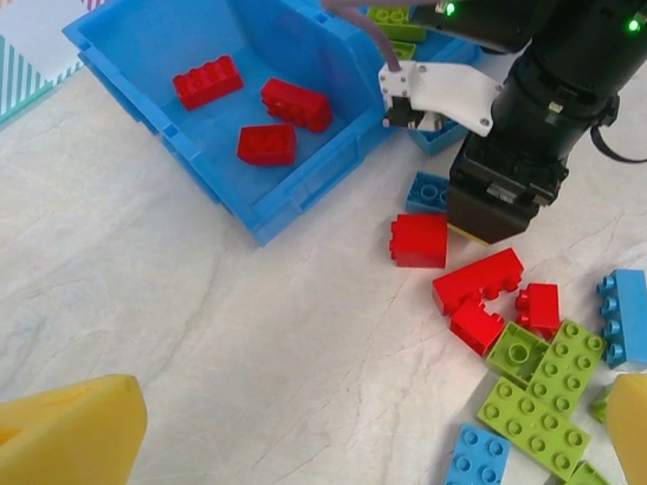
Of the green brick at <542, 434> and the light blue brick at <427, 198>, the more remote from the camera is the light blue brick.
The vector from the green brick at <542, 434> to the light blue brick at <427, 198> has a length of 18.7 cm.
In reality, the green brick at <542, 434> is 3.0 cm wide.
